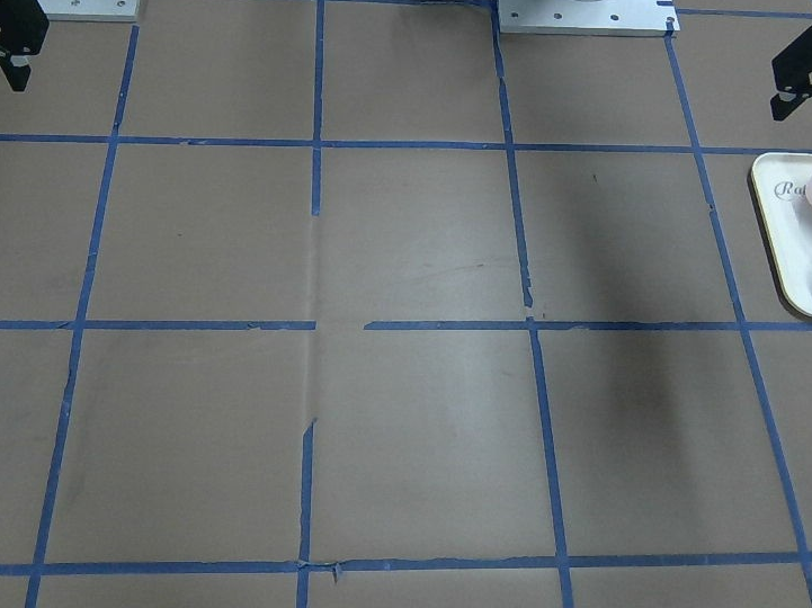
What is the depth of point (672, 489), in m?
0.79
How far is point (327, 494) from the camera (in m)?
0.77
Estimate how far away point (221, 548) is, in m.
0.74
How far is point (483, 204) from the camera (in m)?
0.94
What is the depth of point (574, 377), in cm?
83.7
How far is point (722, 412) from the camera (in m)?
0.83
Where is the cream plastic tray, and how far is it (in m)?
(794, 238), 0.936 m
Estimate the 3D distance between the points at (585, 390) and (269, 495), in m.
0.34
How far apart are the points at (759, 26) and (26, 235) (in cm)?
100.0
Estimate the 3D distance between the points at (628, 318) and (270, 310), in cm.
39.6
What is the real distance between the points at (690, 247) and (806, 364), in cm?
17.4
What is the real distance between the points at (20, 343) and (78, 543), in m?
0.22
